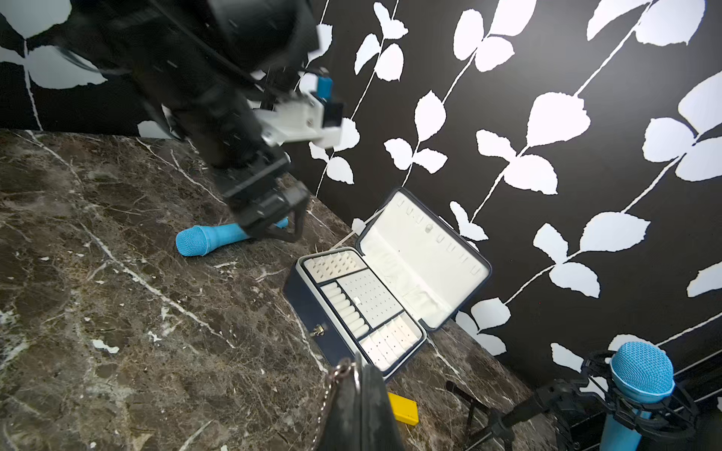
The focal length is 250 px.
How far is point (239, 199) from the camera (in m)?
0.205
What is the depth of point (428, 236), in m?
0.496
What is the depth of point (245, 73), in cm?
16.3
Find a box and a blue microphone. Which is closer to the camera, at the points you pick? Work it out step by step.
Box: at (372, 295), depth: about 47.0 cm
Blue microphone: at (643, 373), depth: about 27.2 cm
Depths: 27.2 < 47.0
Answer: blue microphone
